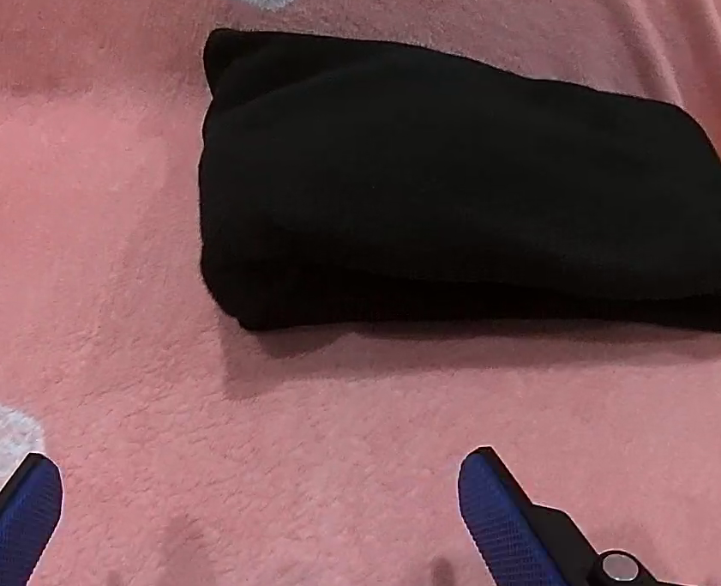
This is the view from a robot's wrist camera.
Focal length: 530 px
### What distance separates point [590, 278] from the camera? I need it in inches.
7.4

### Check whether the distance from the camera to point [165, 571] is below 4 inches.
no

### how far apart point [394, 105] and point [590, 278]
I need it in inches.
4.3

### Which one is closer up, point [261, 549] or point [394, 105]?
point [261, 549]

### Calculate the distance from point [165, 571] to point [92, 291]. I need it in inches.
5.1

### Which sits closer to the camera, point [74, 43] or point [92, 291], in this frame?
point [92, 291]

